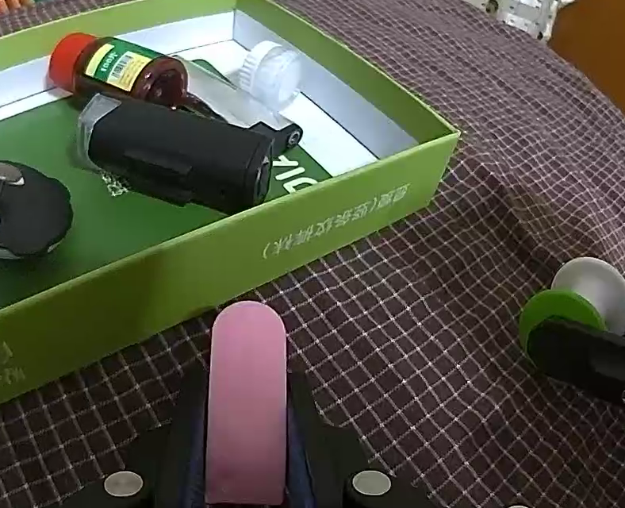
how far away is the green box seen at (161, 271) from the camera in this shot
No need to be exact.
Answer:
11 cm
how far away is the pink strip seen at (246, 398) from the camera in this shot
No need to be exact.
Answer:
10 cm
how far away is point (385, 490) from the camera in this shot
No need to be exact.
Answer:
8 cm
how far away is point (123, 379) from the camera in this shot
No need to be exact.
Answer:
12 cm
